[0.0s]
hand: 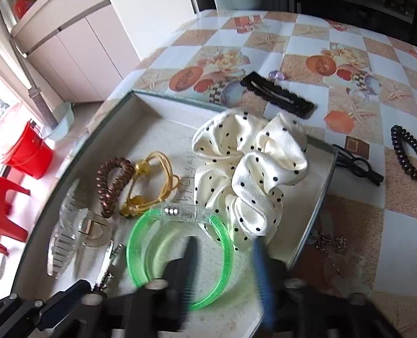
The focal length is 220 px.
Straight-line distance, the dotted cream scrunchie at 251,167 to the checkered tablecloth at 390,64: 30.9 centimeters.
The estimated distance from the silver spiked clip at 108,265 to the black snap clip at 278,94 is 23.0 centimeters.
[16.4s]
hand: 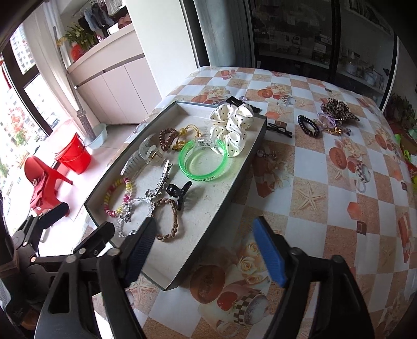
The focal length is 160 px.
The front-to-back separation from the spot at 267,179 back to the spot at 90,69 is 58.7 centimeters.
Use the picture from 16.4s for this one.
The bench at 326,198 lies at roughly 18.8 centimeters from the camera.
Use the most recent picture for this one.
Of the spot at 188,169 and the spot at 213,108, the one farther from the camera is the spot at 213,108.
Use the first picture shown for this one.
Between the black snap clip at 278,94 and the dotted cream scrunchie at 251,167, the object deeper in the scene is the black snap clip.
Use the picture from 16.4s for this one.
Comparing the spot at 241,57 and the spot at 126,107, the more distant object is the spot at 126,107.
